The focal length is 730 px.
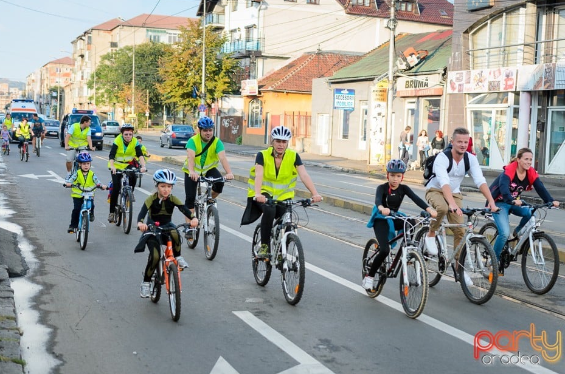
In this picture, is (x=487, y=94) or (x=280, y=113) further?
(x=280, y=113)

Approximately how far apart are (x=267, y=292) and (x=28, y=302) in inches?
94.7

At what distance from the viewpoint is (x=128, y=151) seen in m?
12.3

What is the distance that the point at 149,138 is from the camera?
63466 mm

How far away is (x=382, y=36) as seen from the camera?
60601mm

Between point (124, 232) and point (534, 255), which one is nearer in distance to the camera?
point (534, 255)

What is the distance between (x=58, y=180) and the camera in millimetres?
20096

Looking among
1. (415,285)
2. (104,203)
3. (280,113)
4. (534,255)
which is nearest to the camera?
(415,285)

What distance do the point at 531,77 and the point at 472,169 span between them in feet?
64.0

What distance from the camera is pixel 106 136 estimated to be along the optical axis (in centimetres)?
6344

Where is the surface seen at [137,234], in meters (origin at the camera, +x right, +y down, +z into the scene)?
(-2.30, 0.74, 11.57)

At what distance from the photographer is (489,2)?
27845mm

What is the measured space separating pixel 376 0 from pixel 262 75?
459 inches

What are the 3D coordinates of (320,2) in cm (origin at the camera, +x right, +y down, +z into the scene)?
(311, -1530, 6050)

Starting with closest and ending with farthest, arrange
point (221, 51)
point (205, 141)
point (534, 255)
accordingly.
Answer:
point (534, 255) → point (205, 141) → point (221, 51)

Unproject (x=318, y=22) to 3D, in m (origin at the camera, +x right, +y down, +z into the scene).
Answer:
(3.03, -13.64, 60.73)

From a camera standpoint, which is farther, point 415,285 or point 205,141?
point 205,141

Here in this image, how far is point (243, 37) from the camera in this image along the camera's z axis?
2466 inches

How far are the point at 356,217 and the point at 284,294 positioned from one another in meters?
7.40

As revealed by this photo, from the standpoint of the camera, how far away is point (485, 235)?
959cm

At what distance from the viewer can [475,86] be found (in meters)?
28.6

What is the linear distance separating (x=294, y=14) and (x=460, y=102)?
32869mm

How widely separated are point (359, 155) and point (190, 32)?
22874 millimetres
